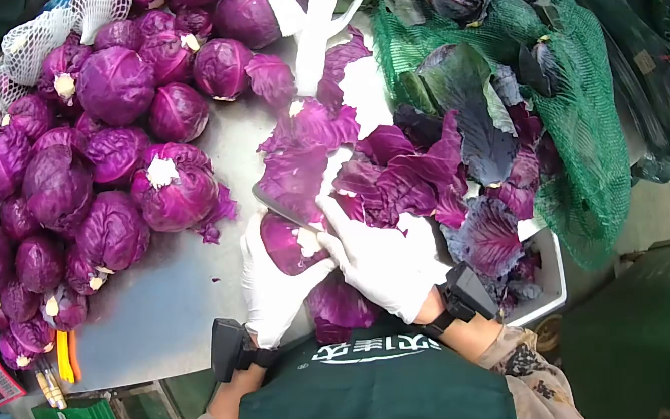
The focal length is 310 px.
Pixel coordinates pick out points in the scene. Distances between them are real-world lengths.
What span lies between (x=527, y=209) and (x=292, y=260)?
14.54 inches

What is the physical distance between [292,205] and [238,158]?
0.562 feet

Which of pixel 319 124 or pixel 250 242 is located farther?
pixel 319 124

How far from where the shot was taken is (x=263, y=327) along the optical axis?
0.324 metres

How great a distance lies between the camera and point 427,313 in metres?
0.310

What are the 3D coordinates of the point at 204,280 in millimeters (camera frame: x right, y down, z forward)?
(-193, 106, 422)

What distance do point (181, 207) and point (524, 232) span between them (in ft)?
1.718

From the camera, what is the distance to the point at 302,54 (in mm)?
438

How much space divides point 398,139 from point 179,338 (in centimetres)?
43.5

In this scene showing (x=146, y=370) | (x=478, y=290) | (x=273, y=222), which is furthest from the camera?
(x=146, y=370)

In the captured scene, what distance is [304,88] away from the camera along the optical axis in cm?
46.2

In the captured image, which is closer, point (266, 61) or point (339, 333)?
point (339, 333)

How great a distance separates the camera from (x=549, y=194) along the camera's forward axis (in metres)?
0.447

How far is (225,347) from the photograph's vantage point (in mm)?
289

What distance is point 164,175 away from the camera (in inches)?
12.96

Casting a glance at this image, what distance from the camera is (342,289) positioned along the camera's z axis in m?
0.390

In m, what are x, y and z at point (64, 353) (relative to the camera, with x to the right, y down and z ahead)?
(-0.502, 0.272, 0.364)

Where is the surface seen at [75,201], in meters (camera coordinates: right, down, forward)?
(-0.307, -0.013, 0.272)

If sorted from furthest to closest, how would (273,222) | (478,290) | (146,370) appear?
(146,370), (273,222), (478,290)

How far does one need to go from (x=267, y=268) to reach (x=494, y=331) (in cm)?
28.1

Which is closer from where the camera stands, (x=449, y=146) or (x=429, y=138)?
(x=449, y=146)

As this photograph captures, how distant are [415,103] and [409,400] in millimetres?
372

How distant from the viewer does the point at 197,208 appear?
368 millimetres
